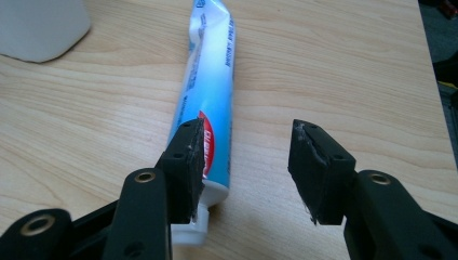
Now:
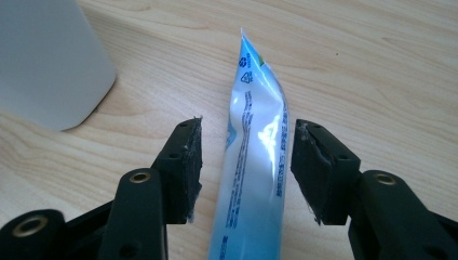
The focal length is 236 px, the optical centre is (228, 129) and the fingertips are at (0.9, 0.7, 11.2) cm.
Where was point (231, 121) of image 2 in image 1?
[191, 39]
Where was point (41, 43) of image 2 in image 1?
out of view
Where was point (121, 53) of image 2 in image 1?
[95, 12]
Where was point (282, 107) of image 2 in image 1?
[229, 16]
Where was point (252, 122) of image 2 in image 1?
[205, 29]
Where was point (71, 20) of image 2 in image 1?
out of view
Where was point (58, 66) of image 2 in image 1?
out of view
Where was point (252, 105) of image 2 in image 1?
[206, 23]
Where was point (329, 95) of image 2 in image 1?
[274, 35]
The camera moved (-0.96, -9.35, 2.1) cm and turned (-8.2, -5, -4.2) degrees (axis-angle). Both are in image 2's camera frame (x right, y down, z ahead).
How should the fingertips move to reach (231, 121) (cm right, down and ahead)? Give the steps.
Match in image 1: (191, 39)
Lens distortion: small
Without the rotation = (191, 39) rotated by (8.2, 5, 4.2) degrees = (218, -3)
Shift in y = -3 - 121 = -124 px
Pixels from centre = -3 - 129 = -132 px
Depth = (focal length × move down - pixels from centre × move ahead) / shift = (236 × (-9.35) - (-132) × 2.1) / (-124) = (-2206.6 - (-277.2)) / (-124) = -1929.4 / (-124) = 15.6 cm
Right of the camera = (x - centre x) × depth / focal length = (231 - 228) × 15.6 / 236 = 0.2 cm
Down from the camera = (y - centre y) × depth / focal length = (121 - 129) × 15.6 / 236 = -0.5 cm
From the fingertips = (right, down, depth) - fingertips = (0.2, -0.5, 15.6) - (0.9, 0.7, 11.2) = (-0.7, -1.2, 4.4) cm
Is that point where the fingertips would close? no
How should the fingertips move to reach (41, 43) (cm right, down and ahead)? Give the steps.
Match in image 1: out of view, so can't triangulate
Depth ≈ 12.3 cm
Right of the camera ≈ -9.9 cm
Down from the camera ≈ -4.5 cm
From the fingertips = (right, down, depth) - fingertips = (-9.9, -4.5, 12.3) - (0.9, 0.7, 11.2) = (-10.8, -5.2, 1.1) cm
Is that point where the fingertips would close? no
